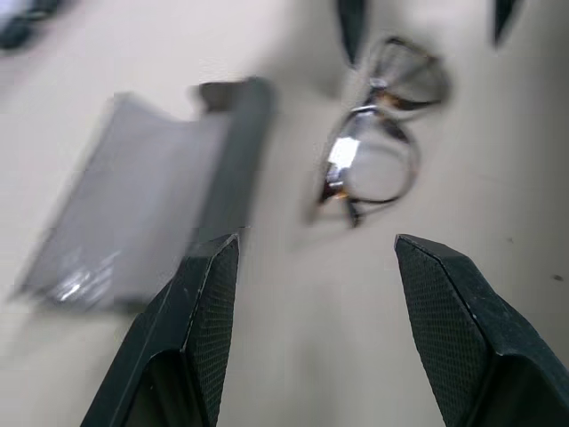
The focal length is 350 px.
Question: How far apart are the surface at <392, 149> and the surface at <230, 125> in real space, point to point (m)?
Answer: 0.091 metres

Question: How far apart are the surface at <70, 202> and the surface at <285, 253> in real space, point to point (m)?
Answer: 0.127 metres

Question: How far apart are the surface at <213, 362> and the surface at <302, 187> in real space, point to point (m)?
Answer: 0.139 metres

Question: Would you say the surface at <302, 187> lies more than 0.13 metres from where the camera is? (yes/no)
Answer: yes

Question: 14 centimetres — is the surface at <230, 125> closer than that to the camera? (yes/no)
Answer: no

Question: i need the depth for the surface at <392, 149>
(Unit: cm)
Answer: 19.5 centimetres

